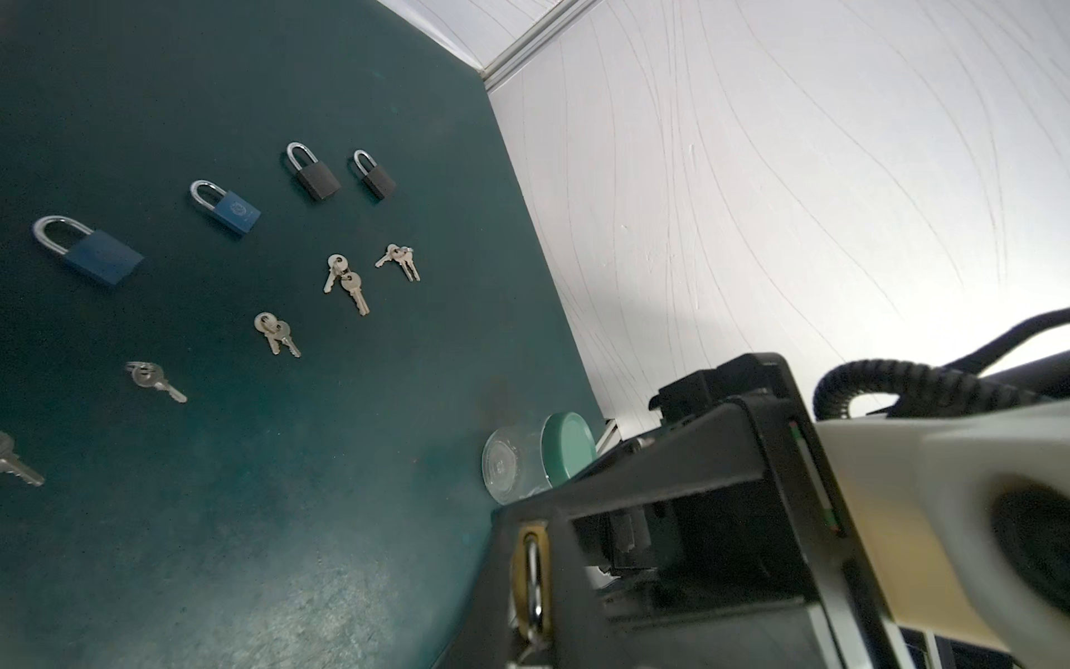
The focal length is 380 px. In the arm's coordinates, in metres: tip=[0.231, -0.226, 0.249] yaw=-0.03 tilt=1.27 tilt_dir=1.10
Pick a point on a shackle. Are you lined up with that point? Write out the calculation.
Shackle: at (530, 583)
Going straight down, the gripper lands at: (525, 537)
Gap right in the picture ≈ -0.004 m
Gap up in the picture ≈ -0.009 m
Picture right, in the arm's axes = (cos(yaw), sin(yaw)) = (cos(-0.03), sin(-0.03)) = (1.000, -0.030)
Picture up, in the arm's axes = (-sin(yaw), cos(yaw)) = (0.030, 1.000)
Move = gap right × picture right + gap up × picture up = -0.004 × (1.000, -0.030) + (-0.009) × (0.030, 1.000) = (-0.004, -0.009) m
Target = tip + move = (0.231, -0.226) + (-0.004, -0.009) = (0.227, -0.235) m
Length of the move = √((-0.004)² + (-0.009)²) = 0.010 m
Lined up (within 0.02 m)? 0.010 < 0.02, so yes
